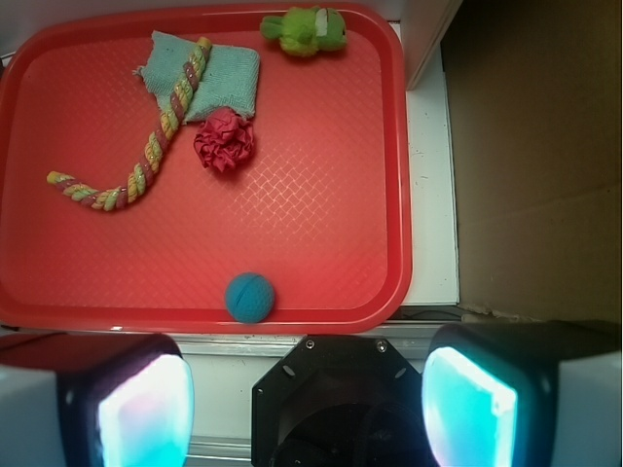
**How far is the blue ball at column 249, row 297 from where the picture was taken in millimetres?**
263 millimetres.

**depth of the light-blue cloth at column 229, row 78
(Unit: millimetres)**
300 millimetres.

**I need the width of the blue ball at column 249, row 297. (Unit: millimetres)**
40 millimetres.

